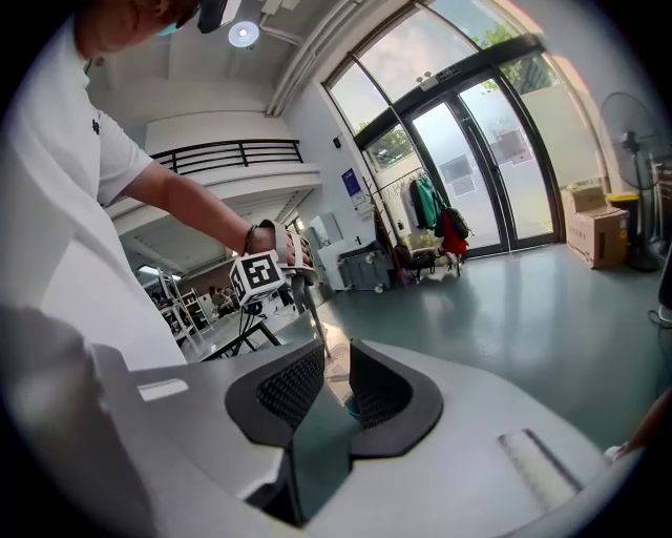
- Determine whether the spot at pixel 357,211 is positioned farther from the camera than the spot at pixel 302,219. Yes or no?
- no
- Hey, which is nearer the camera, the spot at pixel 330,240 or the spot at pixel 198,275?
- the spot at pixel 330,240
- Depth reading at the spot at pixel 435,133 (feet)?
- around 5.4 ft
- If I'm looking through this camera, how far away is the spot at pixel 290,329 (feet)?
- around 8.4 ft
- What depth does the camera see the spot at pixel 391,311 at (feet)?
- around 5.9 ft
